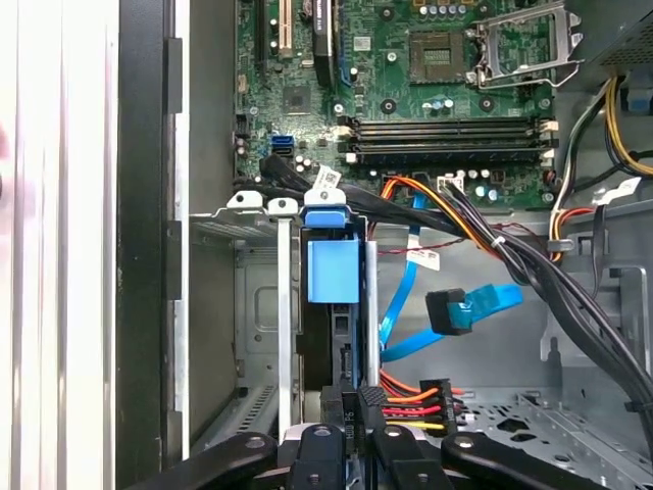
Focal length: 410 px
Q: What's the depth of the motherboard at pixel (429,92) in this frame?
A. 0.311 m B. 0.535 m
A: A. 0.311 m
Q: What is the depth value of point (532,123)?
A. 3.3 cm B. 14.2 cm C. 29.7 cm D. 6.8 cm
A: C. 29.7 cm
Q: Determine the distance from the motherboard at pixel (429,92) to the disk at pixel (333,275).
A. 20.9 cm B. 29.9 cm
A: A. 20.9 cm
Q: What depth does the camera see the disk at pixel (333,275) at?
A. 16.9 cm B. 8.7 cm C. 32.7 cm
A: A. 16.9 cm
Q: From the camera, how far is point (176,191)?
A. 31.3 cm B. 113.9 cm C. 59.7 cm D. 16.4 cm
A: D. 16.4 cm
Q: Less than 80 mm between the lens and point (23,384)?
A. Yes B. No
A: B. No
